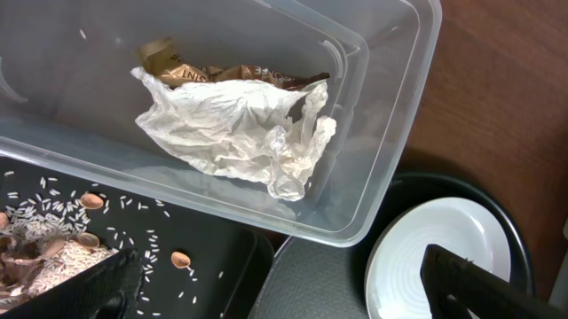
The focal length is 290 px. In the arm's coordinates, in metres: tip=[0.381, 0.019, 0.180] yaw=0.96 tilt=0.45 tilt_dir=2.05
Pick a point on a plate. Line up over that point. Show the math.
Plate: pixel (450, 221)
Going straight down, the gripper lands at: (242, 185)
Gap right in the picture: about 0.241 m
Gap up in the picture: about -0.052 m
Picture right, in the arm's axes = (cos(yaw), sin(yaw)) = (cos(0.96), sin(0.96)) = (0.574, 0.819)
Picture up, in the arm's axes = (-sin(yaw), cos(yaw)) = (-0.819, 0.574)
Move = gap right * picture right + gap up * picture up = 0.241 * (0.574, 0.819) + (-0.052) * (-0.819, 0.574) = (0.181, 0.168) m
Goal = tip + move = (0.381, 0.019) + (0.181, 0.168) = (0.562, 0.187) m
Distance to move = sqrt(0.181^2 + 0.168^2) = 0.247 m
Lined up before moving (within 0.02 m)? 0.247 >= 0.02, so no
